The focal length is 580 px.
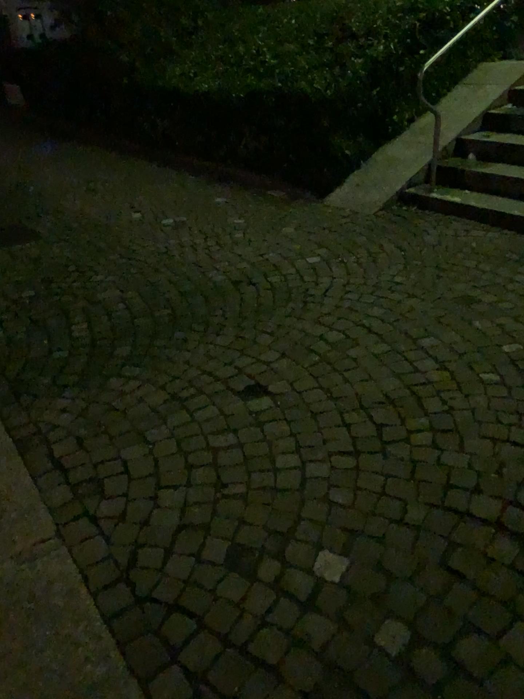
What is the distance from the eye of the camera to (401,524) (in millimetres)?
1761

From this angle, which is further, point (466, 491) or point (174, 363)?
point (174, 363)

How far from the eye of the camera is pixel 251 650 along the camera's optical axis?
143 cm

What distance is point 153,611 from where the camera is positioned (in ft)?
5.08

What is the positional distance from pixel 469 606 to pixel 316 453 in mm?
730

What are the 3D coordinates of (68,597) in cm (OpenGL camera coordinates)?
(-54, -71, -161)

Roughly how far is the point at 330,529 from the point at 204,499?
0.43m

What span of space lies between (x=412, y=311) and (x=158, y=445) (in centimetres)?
154

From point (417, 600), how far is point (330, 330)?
1.55m

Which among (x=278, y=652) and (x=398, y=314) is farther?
(x=398, y=314)

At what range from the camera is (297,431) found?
2199 mm

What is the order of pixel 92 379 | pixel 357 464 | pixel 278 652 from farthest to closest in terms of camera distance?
pixel 92 379 → pixel 357 464 → pixel 278 652

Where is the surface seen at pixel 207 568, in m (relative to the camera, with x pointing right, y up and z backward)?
(-0.15, -0.65, -1.67)

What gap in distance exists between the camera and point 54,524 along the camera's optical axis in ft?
6.14

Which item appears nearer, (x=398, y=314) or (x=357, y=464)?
(x=357, y=464)

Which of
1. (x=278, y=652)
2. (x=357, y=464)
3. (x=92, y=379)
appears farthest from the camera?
(x=92, y=379)

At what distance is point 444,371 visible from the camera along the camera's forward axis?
8.04 ft

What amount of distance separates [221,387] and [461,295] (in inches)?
59.1

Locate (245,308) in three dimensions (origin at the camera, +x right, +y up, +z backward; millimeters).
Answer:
(-84, 185, -3195)

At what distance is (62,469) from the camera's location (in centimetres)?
211

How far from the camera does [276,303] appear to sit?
3.23 metres

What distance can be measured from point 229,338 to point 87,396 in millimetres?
748

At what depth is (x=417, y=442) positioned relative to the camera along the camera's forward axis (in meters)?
2.07
